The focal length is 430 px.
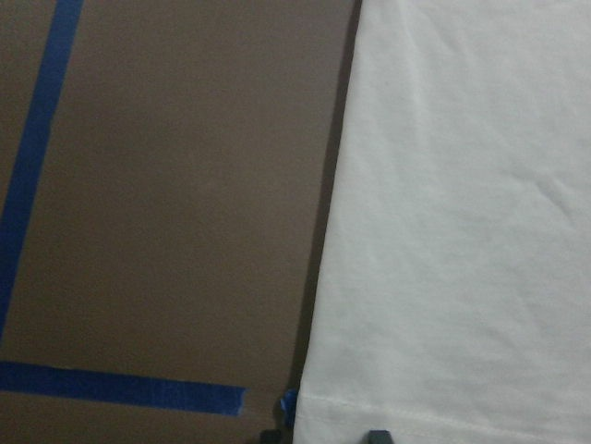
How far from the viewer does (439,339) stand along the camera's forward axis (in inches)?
6.61

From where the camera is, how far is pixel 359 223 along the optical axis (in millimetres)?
172

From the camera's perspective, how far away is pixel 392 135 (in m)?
0.179

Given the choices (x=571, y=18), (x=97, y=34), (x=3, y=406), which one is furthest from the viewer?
(x=571, y=18)

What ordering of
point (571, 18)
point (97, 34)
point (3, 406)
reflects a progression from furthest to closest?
point (571, 18) → point (97, 34) → point (3, 406)

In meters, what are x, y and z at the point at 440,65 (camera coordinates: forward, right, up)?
(0.187, 0.063, 0.069)

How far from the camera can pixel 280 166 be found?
0.569 feet

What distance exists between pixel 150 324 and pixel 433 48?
164 mm

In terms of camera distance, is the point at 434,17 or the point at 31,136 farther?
the point at 434,17

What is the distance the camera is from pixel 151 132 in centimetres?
17.0

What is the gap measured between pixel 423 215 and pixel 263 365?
0.087 meters

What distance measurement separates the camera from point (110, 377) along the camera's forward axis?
154 mm

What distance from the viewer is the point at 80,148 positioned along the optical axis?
16.7 cm

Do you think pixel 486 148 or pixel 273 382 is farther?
pixel 486 148

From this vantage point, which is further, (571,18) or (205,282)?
(571,18)

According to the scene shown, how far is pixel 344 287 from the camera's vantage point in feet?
0.550

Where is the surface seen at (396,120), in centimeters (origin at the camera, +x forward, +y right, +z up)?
(18.1, 4.2, 4.4)

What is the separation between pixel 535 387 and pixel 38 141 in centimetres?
21.6

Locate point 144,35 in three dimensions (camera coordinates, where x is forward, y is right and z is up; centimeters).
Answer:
(17.7, -6.2, 7.8)

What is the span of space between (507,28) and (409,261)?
0.385 feet

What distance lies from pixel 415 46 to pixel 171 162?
4.55 inches

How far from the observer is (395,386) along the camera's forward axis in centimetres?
16.3

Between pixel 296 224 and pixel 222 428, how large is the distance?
80 mm
